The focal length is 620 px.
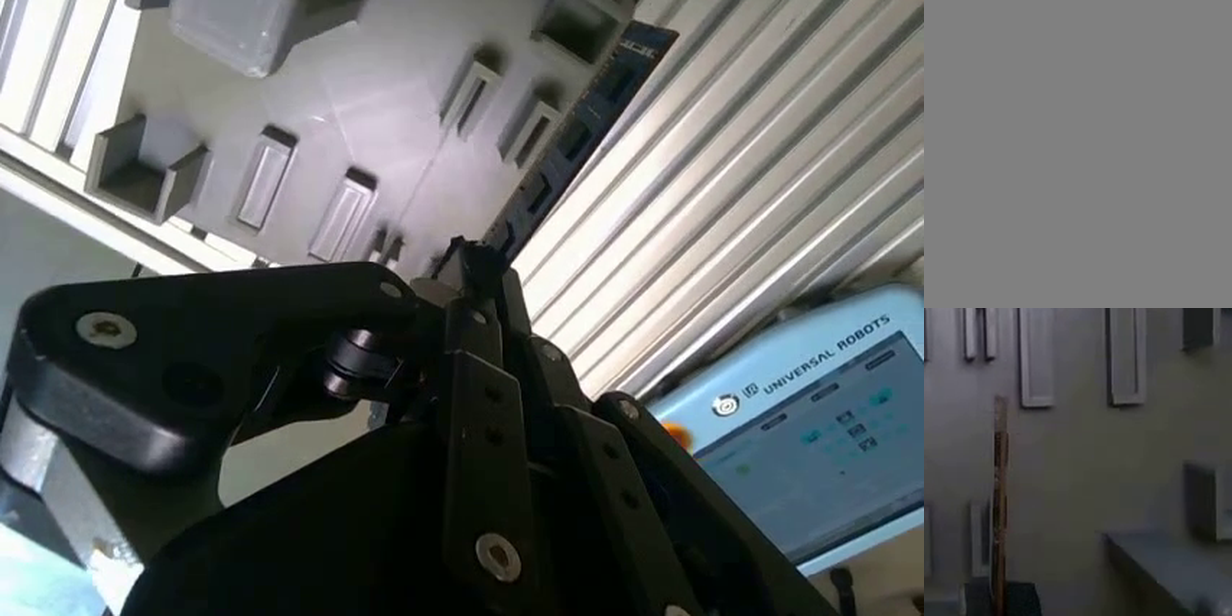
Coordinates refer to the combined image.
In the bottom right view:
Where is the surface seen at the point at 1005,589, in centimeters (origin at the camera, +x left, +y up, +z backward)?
(1.8, -3.2, -15.8)

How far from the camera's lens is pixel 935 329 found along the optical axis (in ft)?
1.019

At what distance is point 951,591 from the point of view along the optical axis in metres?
0.331

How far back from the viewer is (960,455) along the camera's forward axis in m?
0.323

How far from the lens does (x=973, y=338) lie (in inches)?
12.11

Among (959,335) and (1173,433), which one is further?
(1173,433)

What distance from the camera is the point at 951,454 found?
1.056 ft

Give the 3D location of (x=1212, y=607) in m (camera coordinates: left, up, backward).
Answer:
(-0.042, -0.047, -0.217)

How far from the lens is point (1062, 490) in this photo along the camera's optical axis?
33.6cm

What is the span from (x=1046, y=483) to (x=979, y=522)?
0.041 meters

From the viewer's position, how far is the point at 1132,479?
344 millimetres

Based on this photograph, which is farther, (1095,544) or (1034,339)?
(1095,544)

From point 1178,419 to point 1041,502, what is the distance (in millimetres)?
85

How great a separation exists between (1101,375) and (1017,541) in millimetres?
99

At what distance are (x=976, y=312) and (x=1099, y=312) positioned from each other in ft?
0.214

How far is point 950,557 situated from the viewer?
12.90 inches

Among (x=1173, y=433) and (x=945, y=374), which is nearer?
(x=945, y=374)
